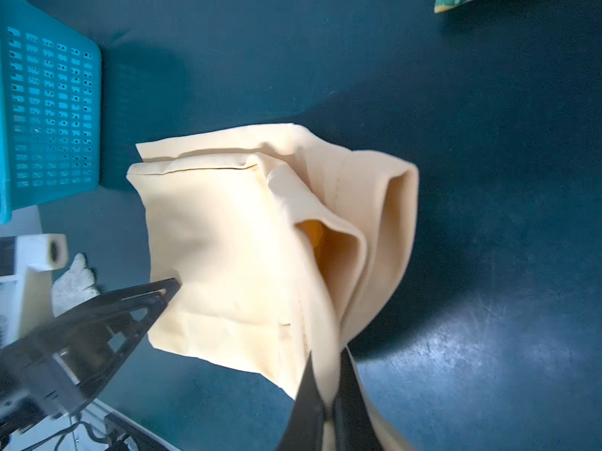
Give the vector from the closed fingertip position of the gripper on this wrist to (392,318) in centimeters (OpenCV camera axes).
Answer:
(6.5, 2.1, 10.1)

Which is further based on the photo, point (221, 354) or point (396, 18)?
point (221, 354)

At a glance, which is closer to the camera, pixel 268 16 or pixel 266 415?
pixel 268 16

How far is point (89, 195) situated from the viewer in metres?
0.464

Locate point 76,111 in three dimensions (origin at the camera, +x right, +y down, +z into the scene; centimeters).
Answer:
(-28.9, -14.0, 35.8)

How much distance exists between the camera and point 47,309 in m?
0.248

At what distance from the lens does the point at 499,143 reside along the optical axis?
143 millimetres

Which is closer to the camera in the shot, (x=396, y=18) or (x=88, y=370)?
(x=396, y=18)

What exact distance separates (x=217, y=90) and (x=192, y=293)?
0.221 metres

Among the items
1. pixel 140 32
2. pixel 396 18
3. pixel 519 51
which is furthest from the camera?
pixel 140 32

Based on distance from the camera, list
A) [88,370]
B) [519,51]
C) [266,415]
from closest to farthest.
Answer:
[519,51]
[88,370]
[266,415]

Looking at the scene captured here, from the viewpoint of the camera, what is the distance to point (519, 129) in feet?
0.448

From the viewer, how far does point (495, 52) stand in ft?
0.453

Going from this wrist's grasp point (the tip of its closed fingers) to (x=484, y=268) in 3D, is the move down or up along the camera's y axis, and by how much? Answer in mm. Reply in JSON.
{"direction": "up", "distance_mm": 21}

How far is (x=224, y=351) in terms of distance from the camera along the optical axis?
12.16 inches

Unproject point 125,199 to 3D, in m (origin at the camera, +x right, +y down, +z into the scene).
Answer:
(-0.252, -0.036, 0.397)

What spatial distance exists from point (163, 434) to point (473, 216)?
53.3cm

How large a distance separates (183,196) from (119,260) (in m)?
0.218

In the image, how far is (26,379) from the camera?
21.3 cm

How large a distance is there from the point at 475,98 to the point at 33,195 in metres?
0.484

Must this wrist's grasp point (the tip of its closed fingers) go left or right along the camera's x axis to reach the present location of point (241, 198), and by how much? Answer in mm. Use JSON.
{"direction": "left", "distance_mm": 66}

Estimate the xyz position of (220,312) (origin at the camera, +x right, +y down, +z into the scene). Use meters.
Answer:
(-0.090, 0.094, 0.306)

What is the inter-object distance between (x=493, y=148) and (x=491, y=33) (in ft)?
0.209

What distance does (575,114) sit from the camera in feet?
0.401

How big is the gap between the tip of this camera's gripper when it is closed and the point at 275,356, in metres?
0.194

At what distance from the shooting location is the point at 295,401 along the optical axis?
0.070m

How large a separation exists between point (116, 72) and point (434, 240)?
0.442 m
